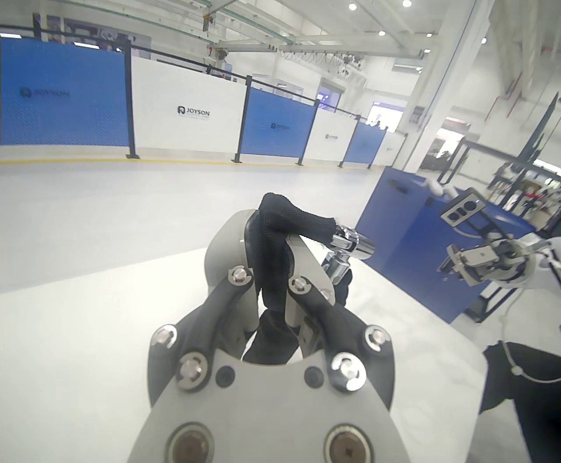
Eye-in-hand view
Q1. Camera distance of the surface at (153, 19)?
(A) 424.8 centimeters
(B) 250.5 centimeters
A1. (A) 424.8 centimeters

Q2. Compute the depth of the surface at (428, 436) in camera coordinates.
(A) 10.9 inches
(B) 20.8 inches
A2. (A) 10.9 inches

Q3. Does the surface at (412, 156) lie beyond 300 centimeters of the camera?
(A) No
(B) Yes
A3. (B) Yes

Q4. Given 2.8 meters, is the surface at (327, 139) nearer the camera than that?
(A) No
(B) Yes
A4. (A) No

